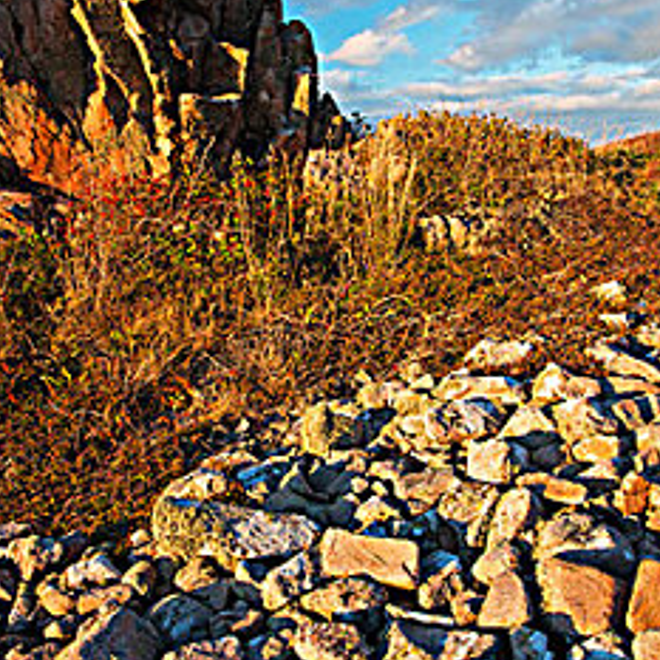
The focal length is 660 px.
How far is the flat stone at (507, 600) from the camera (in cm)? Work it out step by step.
Edge pixels: (506, 572), (506, 629)
True span: about 24.4 cm
Span in pixels = 629 - 572 = 57 px
Distance from the camera = focal length * true span / span in pixels = 660 * 24.4 / 57 = 282.5 cm
